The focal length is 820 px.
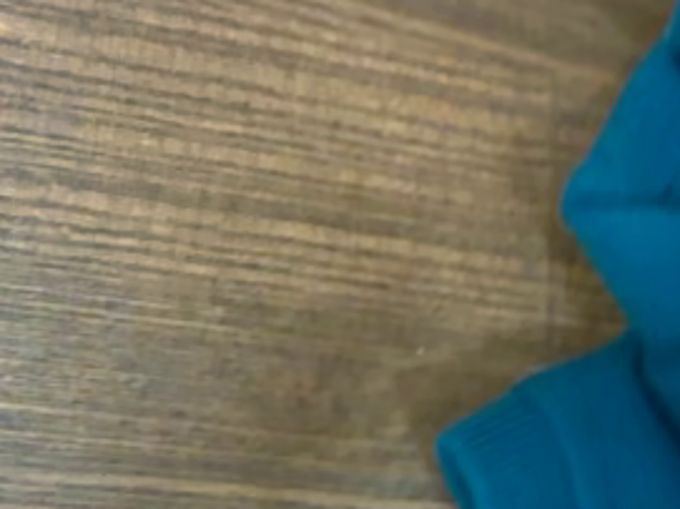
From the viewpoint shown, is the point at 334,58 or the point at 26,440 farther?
the point at 334,58

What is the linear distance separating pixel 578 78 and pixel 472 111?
0.026 m

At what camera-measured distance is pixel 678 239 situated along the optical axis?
0.142m

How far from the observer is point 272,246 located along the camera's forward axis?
0.144 meters

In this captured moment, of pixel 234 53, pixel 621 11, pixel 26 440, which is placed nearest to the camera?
pixel 26 440

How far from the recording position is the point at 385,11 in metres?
0.158

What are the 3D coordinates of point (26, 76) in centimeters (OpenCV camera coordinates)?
(-5.2, -3.0, 14.0)

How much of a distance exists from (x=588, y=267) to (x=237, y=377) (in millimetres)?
71

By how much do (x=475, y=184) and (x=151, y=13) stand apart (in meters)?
0.066

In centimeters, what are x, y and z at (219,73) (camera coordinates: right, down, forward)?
(-2.1, -3.2, 14.8)

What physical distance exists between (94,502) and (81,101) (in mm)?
66

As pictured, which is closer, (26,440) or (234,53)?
(26,440)

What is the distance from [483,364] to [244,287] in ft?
0.149

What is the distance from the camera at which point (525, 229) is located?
0.155 meters

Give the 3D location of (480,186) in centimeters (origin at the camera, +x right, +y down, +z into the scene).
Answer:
(2.7, -1.3, 15.5)

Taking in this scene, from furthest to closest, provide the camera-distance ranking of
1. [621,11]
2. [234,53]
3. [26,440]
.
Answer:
[621,11] > [234,53] > [26,440]

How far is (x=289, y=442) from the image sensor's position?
0.137 meters

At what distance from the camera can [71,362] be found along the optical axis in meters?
0.132

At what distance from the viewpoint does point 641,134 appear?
0.493 feet

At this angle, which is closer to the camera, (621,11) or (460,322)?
(460,322)

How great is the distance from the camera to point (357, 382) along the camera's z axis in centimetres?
14.2

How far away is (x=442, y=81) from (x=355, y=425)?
68 millimetres

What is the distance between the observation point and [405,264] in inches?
5.84
